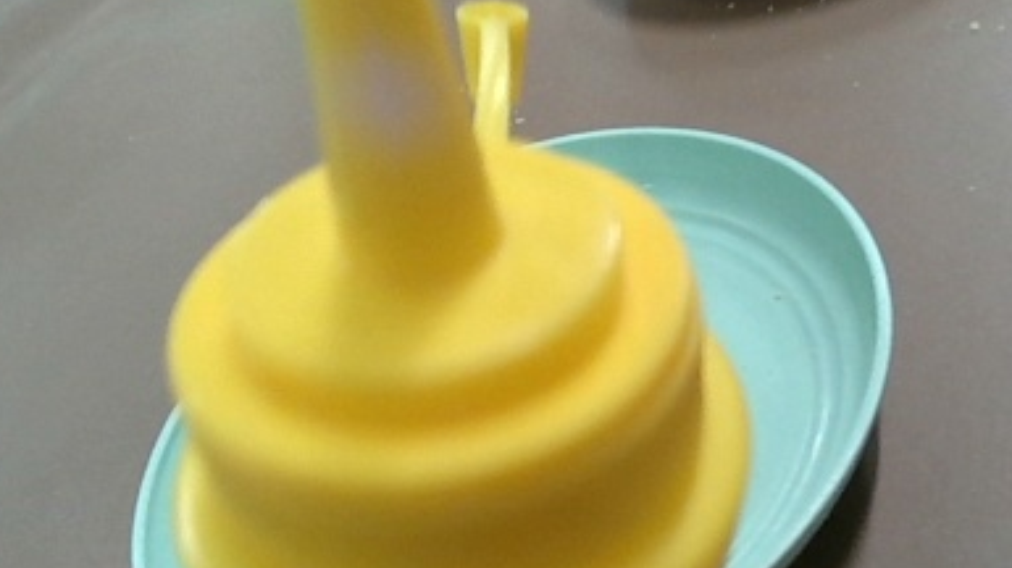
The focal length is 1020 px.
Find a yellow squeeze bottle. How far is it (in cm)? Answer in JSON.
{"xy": [461, 487], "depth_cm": 6.9}
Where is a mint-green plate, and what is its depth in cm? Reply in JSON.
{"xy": [787, 259], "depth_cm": 27.1}
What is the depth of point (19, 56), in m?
0.64
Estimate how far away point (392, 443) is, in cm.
6.8
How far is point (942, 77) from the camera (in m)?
0.32
